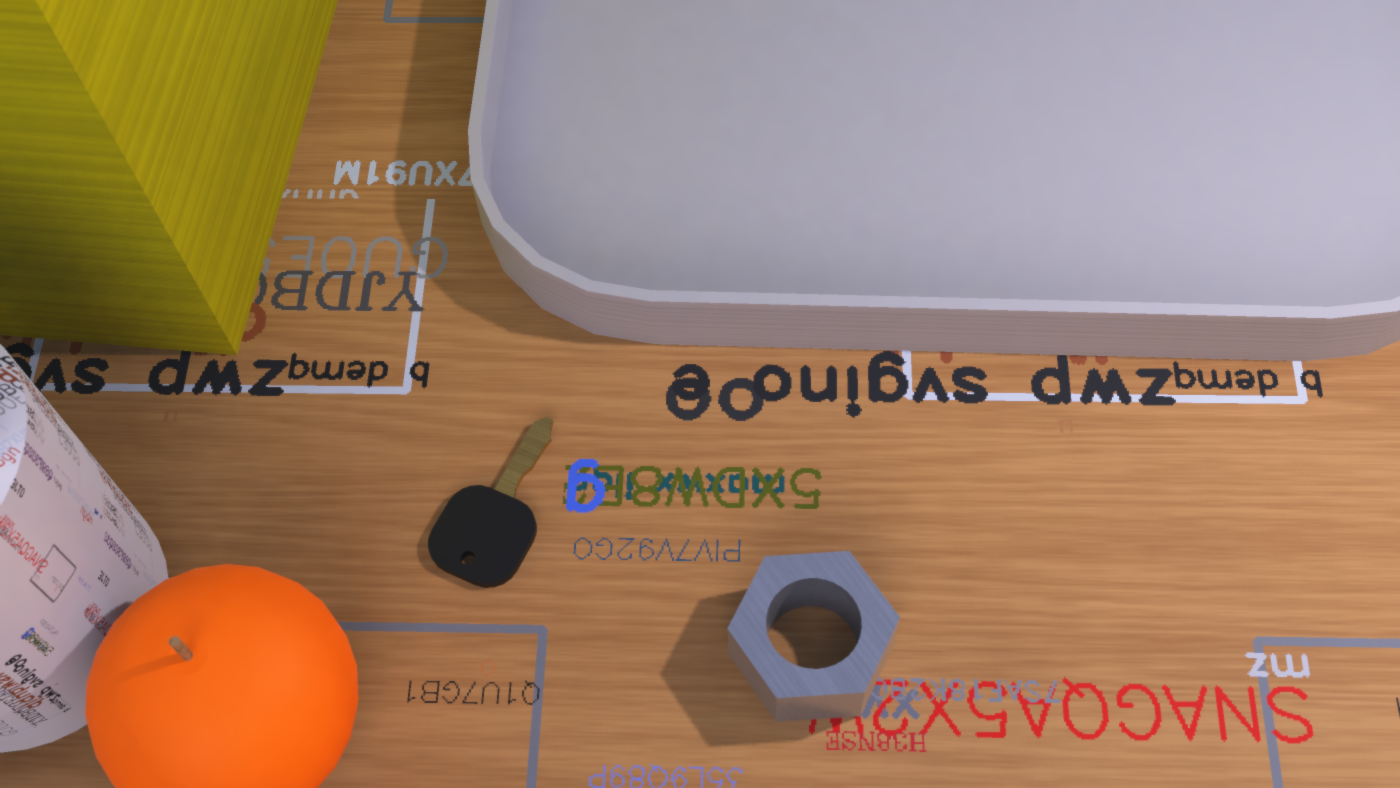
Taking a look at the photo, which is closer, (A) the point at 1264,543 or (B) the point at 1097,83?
(A) the point at 1264,543

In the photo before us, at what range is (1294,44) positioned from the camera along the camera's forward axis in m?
0.521

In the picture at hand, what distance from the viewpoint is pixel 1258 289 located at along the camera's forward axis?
1.567 ft

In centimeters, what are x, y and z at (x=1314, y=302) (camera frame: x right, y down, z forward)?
(18.1, -2.7, 47.5)

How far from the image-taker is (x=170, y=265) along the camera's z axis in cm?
43.8

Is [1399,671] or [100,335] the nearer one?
[1399,671]

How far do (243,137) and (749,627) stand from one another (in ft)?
0.678

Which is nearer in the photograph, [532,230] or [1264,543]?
[1264,543]

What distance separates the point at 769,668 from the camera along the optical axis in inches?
16.08

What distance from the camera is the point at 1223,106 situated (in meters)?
0.510

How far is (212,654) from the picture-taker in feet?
1.225

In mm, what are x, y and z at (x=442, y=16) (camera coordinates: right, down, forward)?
(-86, -126, 541)

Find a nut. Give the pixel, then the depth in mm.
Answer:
(832, 593), 426 mm

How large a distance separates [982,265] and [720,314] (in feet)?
0.275

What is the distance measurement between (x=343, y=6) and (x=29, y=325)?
0.150m

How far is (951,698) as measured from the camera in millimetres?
425

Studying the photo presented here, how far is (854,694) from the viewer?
406mm

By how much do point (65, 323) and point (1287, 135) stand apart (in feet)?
1.234
